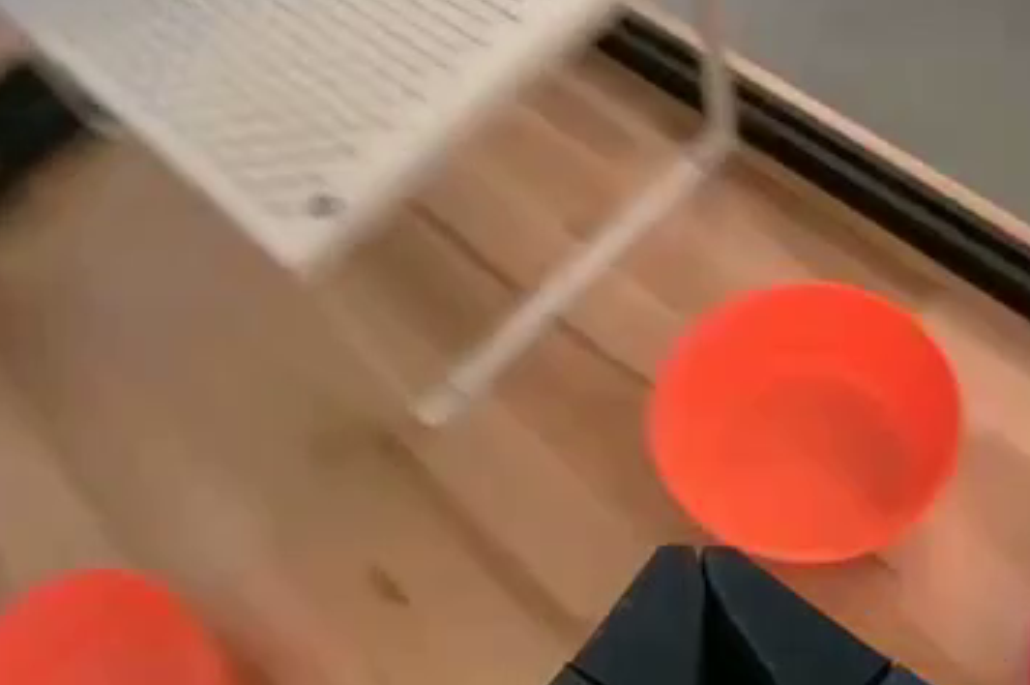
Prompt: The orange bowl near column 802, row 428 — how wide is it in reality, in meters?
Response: 0.12 meters.

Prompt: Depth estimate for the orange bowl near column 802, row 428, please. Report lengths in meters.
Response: 0.41 meters.

